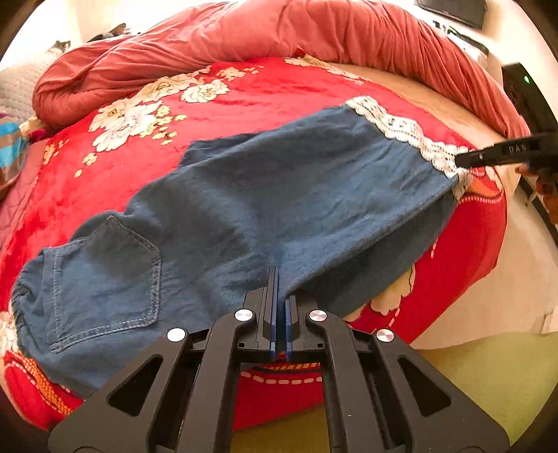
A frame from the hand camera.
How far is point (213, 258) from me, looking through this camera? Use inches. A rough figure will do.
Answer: 5 in
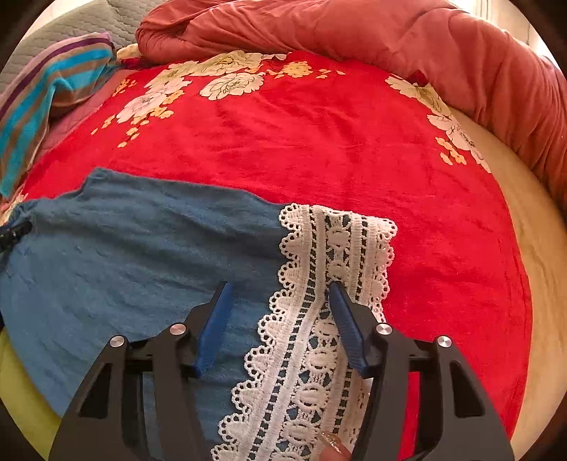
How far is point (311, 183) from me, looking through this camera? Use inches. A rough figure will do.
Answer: 6 in
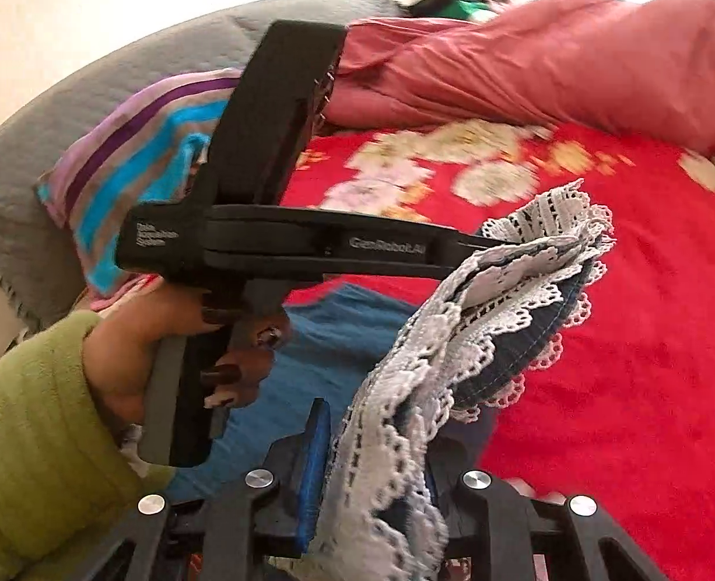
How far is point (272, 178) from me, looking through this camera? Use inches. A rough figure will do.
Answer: 5 in
